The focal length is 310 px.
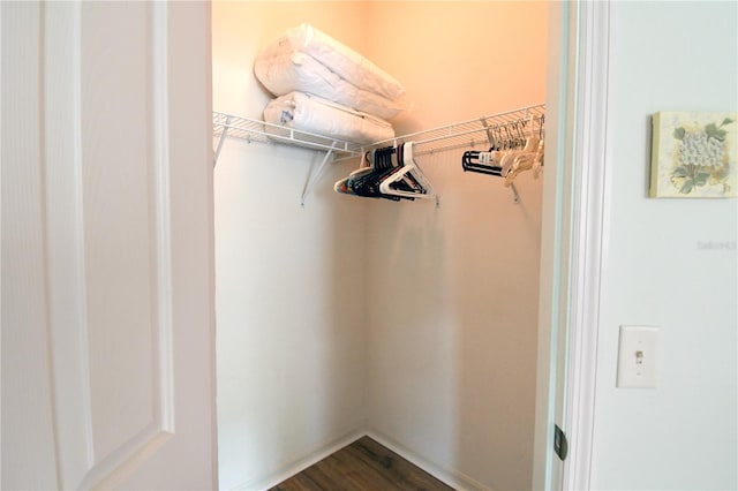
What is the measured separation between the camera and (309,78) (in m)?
1.39

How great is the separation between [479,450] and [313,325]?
1130mm

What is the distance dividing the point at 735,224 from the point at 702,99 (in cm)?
24

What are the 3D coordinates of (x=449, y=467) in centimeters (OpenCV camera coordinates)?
(45, 125, 176)

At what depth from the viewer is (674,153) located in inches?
22.6

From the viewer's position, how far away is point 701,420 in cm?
61

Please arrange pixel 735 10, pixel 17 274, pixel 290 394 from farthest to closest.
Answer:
pixel 290 394
pixel 735 10
pixel 17 274

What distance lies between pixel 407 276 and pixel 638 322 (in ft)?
4.41

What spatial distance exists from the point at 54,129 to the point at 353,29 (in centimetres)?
215

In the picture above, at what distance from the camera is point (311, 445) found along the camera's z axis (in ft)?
6.33

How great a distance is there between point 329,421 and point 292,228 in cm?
126

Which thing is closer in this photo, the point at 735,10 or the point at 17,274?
the point at 17,274

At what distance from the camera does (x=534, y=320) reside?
144cm

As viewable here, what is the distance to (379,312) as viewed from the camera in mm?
2092

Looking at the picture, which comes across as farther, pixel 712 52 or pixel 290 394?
pixel 290 394

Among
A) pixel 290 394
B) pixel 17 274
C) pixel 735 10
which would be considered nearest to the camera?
pixel 17 274

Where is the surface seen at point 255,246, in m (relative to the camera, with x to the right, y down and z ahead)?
(-0.60, 0.00, 1.65)

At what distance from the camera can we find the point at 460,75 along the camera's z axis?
5.42 feet

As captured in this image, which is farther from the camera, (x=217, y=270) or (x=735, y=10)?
(x=217, y=270)

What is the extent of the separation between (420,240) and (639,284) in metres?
1.28

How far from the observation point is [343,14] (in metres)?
1.94

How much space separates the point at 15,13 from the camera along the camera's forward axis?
0.85 ft

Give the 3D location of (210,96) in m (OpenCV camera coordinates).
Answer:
(-0.28, -0.26, 0.54)
